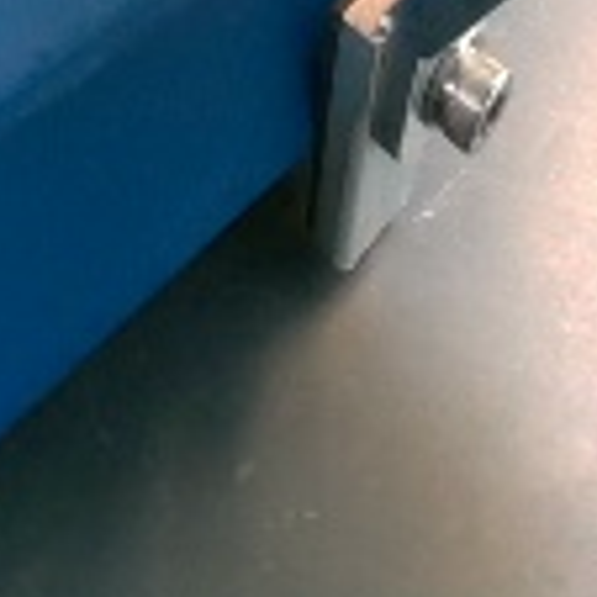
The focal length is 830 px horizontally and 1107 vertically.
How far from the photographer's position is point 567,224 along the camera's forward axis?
15.8 centimetres

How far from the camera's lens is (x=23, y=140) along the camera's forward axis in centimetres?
9.7

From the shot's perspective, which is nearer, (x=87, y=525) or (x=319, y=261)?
(x=87, y=525)

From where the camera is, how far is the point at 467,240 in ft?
0.498

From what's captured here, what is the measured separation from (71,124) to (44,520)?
0.138ft

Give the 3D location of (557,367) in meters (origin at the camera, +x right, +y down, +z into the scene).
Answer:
(0.042, 0.008, 0.143)

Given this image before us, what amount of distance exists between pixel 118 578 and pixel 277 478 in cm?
2.6

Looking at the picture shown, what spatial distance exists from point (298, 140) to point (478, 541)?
5.8cm

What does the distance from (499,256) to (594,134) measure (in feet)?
0.117

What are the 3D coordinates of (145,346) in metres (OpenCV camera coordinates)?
(-0.024, 0.006, 0.129)

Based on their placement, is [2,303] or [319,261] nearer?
[2,303]

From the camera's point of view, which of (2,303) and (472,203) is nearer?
(2,303)

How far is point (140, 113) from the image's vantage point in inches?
4.38

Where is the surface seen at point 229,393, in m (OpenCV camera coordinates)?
(-0.011, 0.011, 0.128)

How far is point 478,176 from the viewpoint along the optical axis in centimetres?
15.9

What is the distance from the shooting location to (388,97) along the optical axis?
131mm

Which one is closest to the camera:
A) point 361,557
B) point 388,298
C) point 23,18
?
point 23,18

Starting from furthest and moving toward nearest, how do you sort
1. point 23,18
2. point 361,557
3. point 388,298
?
point 388,298 > point 361,557 > point 23,18

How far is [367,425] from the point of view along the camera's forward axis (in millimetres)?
131

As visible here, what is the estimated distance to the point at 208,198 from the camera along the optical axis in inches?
5.14

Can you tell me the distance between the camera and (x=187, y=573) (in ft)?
0.375
